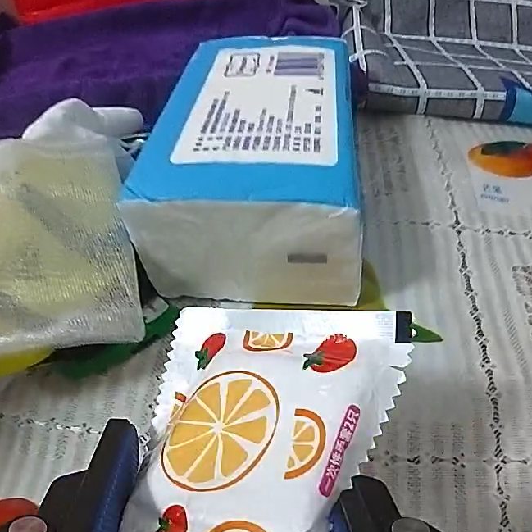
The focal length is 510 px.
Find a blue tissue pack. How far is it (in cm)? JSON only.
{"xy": [238, 200], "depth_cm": 17.1}
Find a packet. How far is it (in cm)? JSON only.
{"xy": [275, 404], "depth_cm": 10.3}
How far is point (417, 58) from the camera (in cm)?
30.7
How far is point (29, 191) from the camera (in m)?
0.196
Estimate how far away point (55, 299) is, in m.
0.177
